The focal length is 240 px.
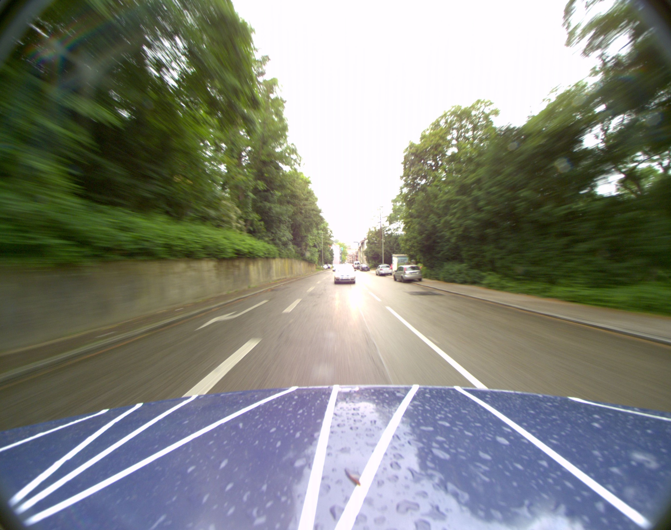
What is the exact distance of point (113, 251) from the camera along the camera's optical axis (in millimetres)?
6421

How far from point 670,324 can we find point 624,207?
387cm

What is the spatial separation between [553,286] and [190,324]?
13.5 meters

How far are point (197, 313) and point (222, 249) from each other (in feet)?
14.4

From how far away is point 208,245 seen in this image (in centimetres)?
1087

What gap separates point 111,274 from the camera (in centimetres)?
651

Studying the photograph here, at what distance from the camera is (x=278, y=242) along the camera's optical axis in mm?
22290

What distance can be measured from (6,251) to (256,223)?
14573 millimetres

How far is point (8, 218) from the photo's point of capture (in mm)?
4343

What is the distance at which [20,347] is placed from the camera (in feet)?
14.9

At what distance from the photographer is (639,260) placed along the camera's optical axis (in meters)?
7.27

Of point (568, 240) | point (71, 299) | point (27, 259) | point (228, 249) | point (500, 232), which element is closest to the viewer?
point (27, 259)

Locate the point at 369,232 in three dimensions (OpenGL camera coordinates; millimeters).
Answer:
(8723, 9612, -63479)

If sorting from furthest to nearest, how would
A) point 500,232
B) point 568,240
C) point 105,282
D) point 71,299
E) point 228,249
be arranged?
point 228,249, point 500,232, point 568,240, point 105,282, point 71,299

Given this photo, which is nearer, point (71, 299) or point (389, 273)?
point (71, 299)

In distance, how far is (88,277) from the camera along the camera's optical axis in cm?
587

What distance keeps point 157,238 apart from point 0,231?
11.8ft

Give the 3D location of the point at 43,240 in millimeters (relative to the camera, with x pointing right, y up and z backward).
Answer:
(-5975, 550, -4798)

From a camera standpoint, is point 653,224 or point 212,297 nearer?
point 653,224

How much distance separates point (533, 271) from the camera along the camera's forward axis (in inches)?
386

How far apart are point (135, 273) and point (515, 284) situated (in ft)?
50.0

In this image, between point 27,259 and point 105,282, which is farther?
point 105,282

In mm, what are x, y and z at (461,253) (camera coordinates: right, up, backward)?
(9044, 1043, -17025)
